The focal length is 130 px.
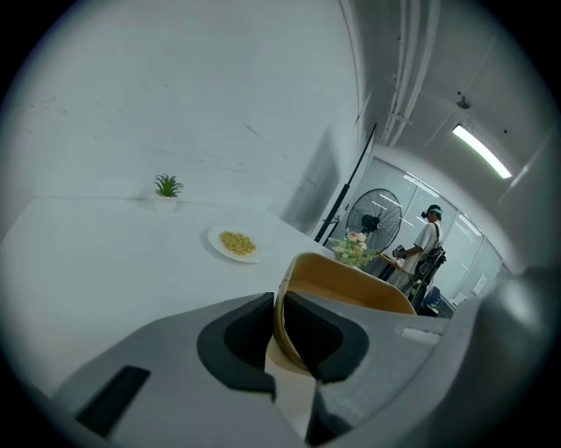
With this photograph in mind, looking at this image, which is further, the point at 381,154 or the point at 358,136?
the point at 381,154

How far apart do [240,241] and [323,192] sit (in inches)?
60.39

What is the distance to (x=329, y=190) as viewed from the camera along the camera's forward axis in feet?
6.029

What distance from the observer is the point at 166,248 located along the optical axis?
193 millimetres

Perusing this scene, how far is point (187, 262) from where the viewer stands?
19.4cm

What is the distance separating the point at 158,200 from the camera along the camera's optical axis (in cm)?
24.9

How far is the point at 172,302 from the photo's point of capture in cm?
12.6

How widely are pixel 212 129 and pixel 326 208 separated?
7.265ft

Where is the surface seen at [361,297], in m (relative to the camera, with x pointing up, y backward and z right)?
(-0.101, -0.152, 0.111)

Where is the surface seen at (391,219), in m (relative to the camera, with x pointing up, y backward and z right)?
(0.065, -1.304, 1.305)

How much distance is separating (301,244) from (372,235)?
1.362 m

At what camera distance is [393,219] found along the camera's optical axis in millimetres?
1294

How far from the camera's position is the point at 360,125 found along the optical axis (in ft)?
5.155

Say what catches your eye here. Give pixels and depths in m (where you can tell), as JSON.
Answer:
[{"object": "white counter", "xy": [95, 272]}, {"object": "shallow tan plastic container", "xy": [350, 283], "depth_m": 0.153}, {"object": "small green potted plant", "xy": [167, 186], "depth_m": 0.266}]

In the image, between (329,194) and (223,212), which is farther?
(329,194)

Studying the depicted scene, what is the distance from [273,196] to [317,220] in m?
1.660

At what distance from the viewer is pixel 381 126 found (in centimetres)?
223.9

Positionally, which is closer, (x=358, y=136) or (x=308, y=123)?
(x=308, y=123)
